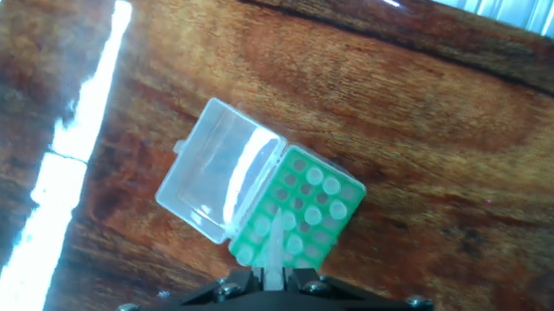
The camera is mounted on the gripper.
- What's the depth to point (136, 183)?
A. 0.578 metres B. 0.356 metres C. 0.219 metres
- A
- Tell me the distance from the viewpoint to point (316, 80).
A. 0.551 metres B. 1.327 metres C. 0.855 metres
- A
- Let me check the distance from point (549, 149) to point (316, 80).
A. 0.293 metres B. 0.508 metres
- A
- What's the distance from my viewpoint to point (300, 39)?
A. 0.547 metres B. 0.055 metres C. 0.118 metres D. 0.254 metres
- A
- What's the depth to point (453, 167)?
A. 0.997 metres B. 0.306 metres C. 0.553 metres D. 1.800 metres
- C
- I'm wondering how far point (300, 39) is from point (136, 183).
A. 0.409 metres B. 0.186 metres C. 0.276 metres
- C
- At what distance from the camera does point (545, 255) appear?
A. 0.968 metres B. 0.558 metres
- B
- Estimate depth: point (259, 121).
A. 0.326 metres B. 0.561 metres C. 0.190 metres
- B
